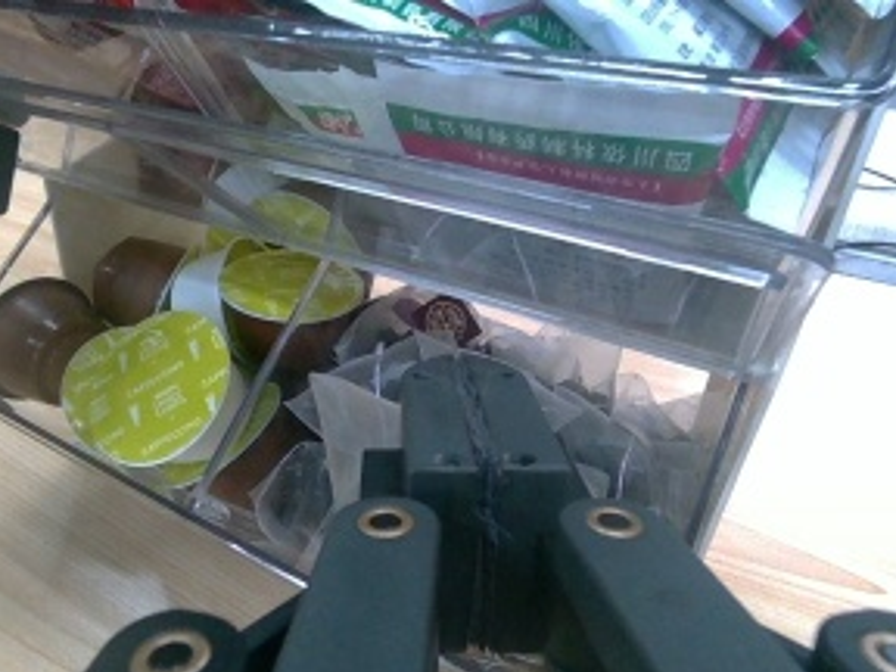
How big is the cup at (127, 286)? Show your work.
Actual span ≈ 3.7 cm
Opposite edges: (109, 321), (151, 241)
Apparent span = √((151 - 109)² + (321 - 241)²) = 90 px
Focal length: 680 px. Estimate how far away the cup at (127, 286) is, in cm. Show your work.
Distance from the camera = focal length × actual span / apparent span = 680 × 3.7 / 90 = 28.0 cm
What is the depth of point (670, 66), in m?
0.10
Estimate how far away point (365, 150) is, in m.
0.14
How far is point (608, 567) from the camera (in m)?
0.07
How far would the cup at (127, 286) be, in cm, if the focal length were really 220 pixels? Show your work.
Distance from the camera = focal length × actual span / apparent span = 220 × 3.7 / 90 = 9.0 cm
